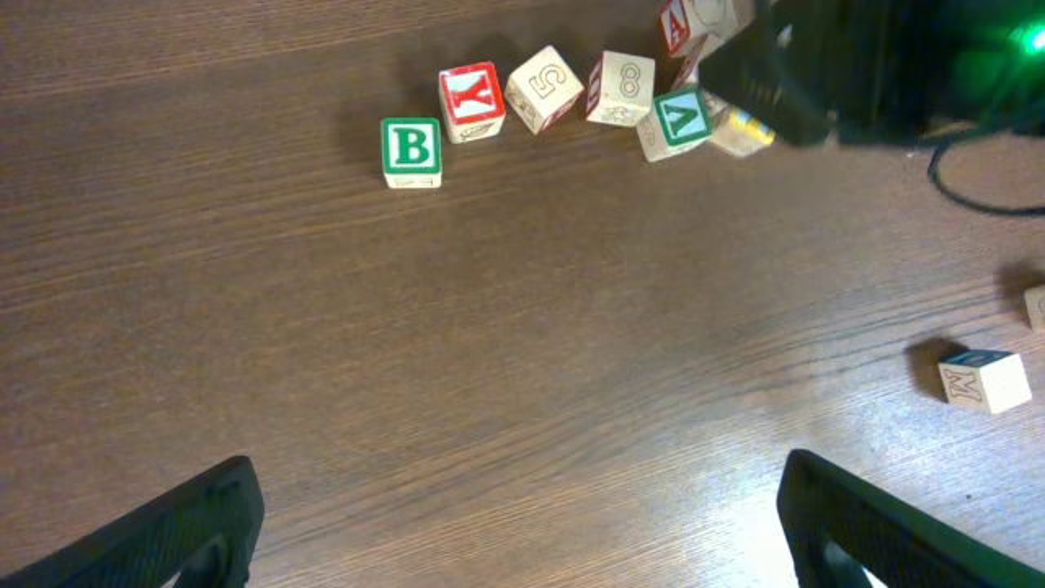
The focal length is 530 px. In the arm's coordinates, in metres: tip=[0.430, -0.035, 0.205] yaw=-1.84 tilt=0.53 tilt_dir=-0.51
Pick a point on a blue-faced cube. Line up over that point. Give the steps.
Blue-faced cube: pixel (985, 376)
Spot straight below the gripper: (472, 374)
Gap right in the image ≈ 0.313 m
Gap up in the image ≈ -0.002 m
Image right, in the arm's axes = (cos(yaw), sin(yaw)) = (cos(-1.84), sin(-1.84)) = (-0.266, -0.964)
Image up, in the arm's axes = (-sin(yaw), cos(yaw)) = (0.964, -0.266)
Move = gap right · image right + gap up · image up = 0.313 · (-0.266, -0.964) + (-0.002) · (0.964, -0.266) = (-0.085, -0.301) m
Target = tip + move = (0.430, -0.035) + (-0.085, -0.301) = (0.345, -0.336) m
Length of the move = √((-0.085)² + (-0.301)²) = 0.313 m
Lined up before moving (within 0.02 m)? 0.313 ≥ 0.02, so no
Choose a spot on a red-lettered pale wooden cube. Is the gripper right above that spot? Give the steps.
Red-lettered pale wooden cube: pixel (469, 89)
Spot straight below the gripper: (472, 374)
Gap right in the image ≈ -0.005 m
Gap up in the image ≈ 0.153 m
Image right, in the arm's axes = (cos(yaw), sin(yaw)) = (cos(-1.84), sin(-1.84)) = (-0.266, -0.964)
Image up, in the arm's axes = (-sin(yaw), cos(yaw)) = (0.964, -0.266)
Move = gap right · image right + gap up · image up = -0.005 · (-0.266, -0.964) + 0.153 · (0.964, -0.266) = (0.149, -0.036) m
Target = tip + move = (0.430, -0.035) + (0.149, -0.036) = (0.579, -0.071) m
Length of the move = √(0.149² + (-0.036)²) = 0.153 m
Lined up (within 0.02 m)? 0.153 ≥ 0.02, so no
